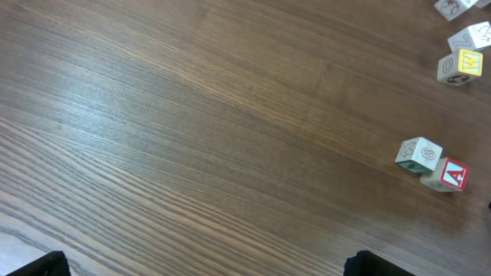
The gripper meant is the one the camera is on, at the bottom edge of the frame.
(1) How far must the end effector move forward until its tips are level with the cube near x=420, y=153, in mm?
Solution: 229 mm
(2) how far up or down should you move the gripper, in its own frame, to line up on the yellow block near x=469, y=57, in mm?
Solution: Up by 33 mm
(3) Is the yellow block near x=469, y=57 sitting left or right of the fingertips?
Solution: Right
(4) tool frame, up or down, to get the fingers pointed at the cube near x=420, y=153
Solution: Down
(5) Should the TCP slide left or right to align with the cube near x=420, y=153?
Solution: Right
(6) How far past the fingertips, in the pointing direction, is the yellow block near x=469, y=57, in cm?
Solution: 29.9 cm
